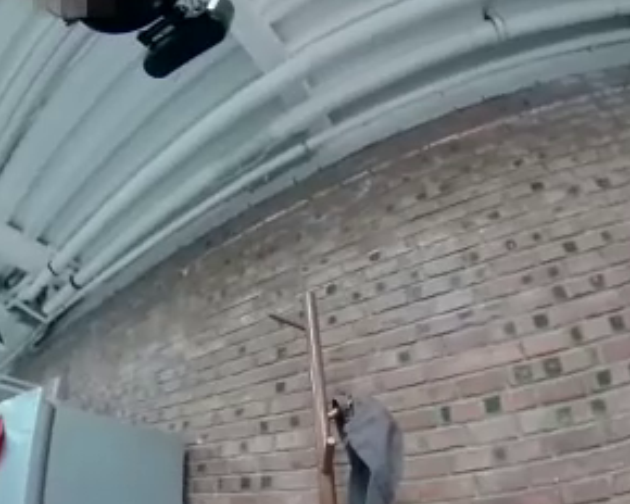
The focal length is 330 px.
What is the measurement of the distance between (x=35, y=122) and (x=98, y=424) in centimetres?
158.8

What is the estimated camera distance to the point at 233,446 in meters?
0.898

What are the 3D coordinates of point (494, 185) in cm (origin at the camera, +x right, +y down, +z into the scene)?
(57.5, -23.4, 107.9)

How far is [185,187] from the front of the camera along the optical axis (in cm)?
141.0

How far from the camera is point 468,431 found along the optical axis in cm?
68.4

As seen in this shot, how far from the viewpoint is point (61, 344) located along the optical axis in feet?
6.336

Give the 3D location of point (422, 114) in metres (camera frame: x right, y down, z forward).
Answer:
(0.450, -0.583, 1.424)

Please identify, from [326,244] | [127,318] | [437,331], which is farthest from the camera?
[127,318]

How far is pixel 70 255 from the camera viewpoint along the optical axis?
1.511 meters

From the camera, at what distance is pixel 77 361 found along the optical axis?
5.529 feet

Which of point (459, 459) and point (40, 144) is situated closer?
point (459, 459)

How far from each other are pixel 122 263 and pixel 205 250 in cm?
48.3

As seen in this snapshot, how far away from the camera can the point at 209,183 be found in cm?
140.7

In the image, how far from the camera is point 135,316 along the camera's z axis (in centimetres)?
158.8

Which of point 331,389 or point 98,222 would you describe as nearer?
point 331,389

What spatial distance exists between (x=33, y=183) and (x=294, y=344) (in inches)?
71.34

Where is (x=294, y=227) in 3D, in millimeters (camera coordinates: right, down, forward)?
(-82, -102, 1375)

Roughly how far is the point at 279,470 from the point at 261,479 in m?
0.067

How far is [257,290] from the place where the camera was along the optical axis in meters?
1.260

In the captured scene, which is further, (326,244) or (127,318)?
(127,318)

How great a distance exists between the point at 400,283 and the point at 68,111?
5.548ft

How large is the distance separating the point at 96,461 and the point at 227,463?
0.423m

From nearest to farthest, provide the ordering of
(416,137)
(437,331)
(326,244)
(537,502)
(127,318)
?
(537,502), (437,331), (326,244), (416,137), (127,318)
